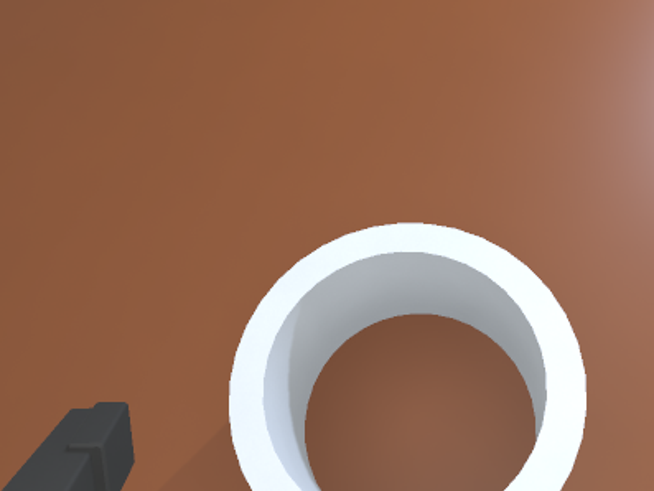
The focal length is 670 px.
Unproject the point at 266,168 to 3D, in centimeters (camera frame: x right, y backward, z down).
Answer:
(-2.6, -28.3, -3.2)

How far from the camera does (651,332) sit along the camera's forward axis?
0.712ft

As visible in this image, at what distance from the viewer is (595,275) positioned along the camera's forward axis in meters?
0.230

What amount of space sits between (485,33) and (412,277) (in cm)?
14.0

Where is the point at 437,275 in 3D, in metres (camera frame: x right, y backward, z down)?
(0.034, -0.207, 0.010)

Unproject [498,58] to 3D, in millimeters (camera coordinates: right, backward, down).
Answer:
(75, -285, -81)

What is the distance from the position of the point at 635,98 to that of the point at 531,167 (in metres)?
0.053

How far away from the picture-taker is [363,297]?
8.65 inches

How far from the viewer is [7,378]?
10.29 inches

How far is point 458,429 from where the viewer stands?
216 millimetres

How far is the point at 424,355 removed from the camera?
230 millimetres

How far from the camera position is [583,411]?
16.5 centimetres

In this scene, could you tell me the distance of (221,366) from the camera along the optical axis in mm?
245

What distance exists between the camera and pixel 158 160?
0.977 feet

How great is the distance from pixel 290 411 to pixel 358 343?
0.038 meters
